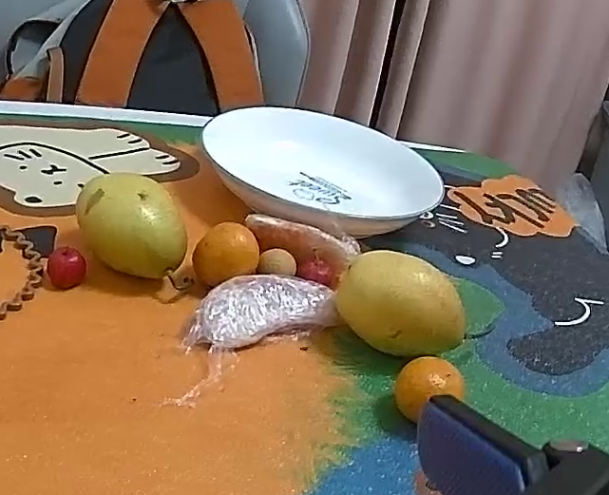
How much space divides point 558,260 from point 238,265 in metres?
0.316

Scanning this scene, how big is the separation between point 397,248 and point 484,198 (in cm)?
17.5

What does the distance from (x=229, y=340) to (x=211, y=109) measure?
55.5 centimetres

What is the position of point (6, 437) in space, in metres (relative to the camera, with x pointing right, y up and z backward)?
(-0.138, -0.091, -0.303)

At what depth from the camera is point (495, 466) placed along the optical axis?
0.356 feet

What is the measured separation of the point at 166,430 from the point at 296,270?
0.166 metres

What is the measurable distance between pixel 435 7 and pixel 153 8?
1.077m

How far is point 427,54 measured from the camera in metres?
1.859

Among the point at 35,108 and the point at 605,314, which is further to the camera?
the point at 35,108

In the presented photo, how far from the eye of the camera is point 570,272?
592mm

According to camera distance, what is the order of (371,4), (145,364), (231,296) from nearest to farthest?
(145,364), (231,296), (371,4)

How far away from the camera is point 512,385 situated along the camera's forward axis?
43.5cm

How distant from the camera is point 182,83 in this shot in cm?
89.2

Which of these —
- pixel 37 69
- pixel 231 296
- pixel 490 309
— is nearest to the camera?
pixel 231 296

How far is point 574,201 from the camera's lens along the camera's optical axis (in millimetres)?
2194

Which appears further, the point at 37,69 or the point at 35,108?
the point at 37,69

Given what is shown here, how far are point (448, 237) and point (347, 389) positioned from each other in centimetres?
23.6

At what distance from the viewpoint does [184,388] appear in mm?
365

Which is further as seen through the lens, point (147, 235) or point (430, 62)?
point (430, 62)

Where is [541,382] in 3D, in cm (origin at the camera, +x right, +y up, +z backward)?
(15.8, -8.8, -44.4)

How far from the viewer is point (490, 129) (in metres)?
2.078

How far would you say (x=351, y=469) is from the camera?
13.52 inches

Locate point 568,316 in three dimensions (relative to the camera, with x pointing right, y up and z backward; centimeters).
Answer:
(20.8, -5.4, -52.4)
